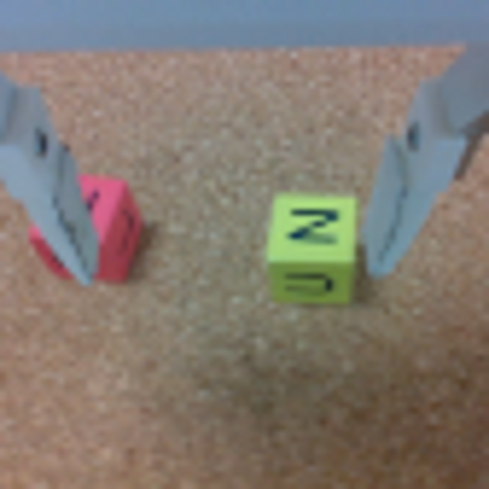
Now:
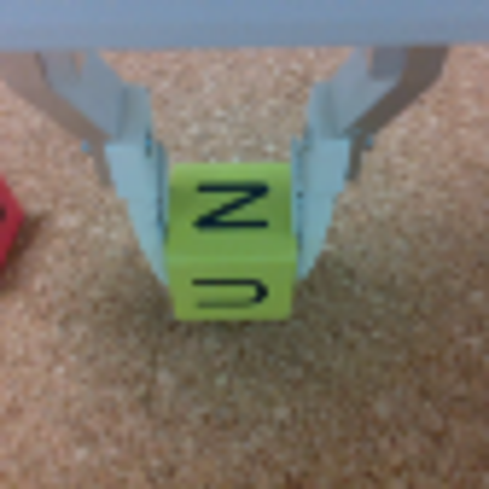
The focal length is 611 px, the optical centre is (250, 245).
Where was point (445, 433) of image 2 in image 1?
[469, 381]
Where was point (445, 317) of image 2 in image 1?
[468, 300]
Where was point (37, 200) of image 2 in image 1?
[152, 212]
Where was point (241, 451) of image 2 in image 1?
[319, 392]
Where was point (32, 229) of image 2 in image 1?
[149, 234]
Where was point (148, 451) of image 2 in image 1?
[250, 392]
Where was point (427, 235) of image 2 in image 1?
[454, 240]
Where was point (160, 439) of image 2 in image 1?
[258, 384]
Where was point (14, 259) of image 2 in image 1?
[138, 255]
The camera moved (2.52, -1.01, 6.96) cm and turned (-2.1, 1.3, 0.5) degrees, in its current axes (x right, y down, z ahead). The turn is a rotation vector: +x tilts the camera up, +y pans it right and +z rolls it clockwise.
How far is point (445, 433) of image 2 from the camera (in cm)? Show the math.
Match in image 1: (469, 381)
Lens distortion: small
Corrected for the turn = (469, 381) rotated by (2.1, -1.3, -0.5) degrees = (453, 355)
Parallax in y = 355 - 433 = -78 px
Pixels from centre = 355 - 245 = 110 px
Depth = (focal length · move down - pixels from centre · move ahead) / parallax = (611 · (-1.01) - 110 · 6.96) / (-78) = (-617.11 - 765.6) / (-78) = -1382.71 / (-78) = 17.7 cm
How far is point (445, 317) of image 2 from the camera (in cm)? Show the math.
Match in image 1: (468, 300)
Lens distortion: small
Corrected for the turn = (468, 300) rotated by (2.1, -1.3, -0.5) degrees = (452, 275)
Parallax in y = 275 - 317 = -42 px
Pixels from centre = 275 - 245 = 30 px
Depth = (focal length · move down - pixels from centre · move ahead) / parallax = (611 · (-1.01) - 30 · 6.96) / (-42) = (-617.11 - 208.8) / (-42) = -825.91 / (-42) = 19.7 cm
